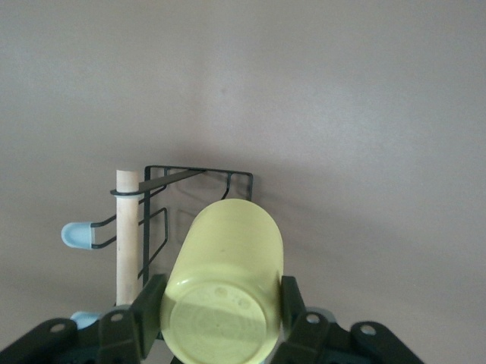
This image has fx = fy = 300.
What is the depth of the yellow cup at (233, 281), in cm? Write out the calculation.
True size ≈ 5.4 cm
Endpoints: (168, 279), (280, 284)
Size in the image = √((280 - 168)² + (284 - 279)²) = 112 px
Distance = focal length × true size / size in the image = 300 × 5.4 / 112 = 14.5 cm
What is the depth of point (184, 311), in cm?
13.6
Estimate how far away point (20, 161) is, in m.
0.388
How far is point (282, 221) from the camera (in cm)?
35.2
